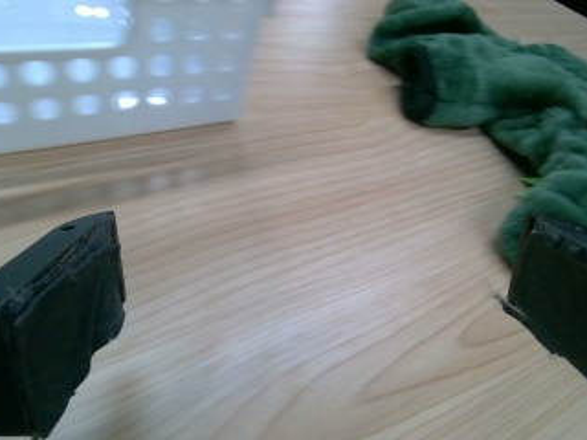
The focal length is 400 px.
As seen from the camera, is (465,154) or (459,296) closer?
(459,296)

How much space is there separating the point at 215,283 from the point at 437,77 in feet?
0.63

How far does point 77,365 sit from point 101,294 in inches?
0.54

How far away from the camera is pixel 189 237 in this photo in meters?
0.15

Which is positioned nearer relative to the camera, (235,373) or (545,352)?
(235,373)

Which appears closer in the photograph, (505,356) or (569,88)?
(505,356)

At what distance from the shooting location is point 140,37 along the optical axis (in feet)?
0.49

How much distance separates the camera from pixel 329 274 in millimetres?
161

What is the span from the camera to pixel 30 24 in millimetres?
219

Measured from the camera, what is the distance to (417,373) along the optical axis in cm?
14.2

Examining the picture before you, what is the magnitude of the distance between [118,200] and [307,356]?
0.10m

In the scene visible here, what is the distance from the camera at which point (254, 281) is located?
0.491 ft

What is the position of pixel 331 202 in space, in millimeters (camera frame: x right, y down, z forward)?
(17, -8, 188)

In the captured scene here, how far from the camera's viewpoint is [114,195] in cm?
15.9

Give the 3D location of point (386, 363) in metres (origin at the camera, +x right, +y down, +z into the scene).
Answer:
(0.032, 0.051, 0.141)

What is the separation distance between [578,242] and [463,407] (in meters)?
0.09

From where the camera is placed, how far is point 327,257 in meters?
0.17
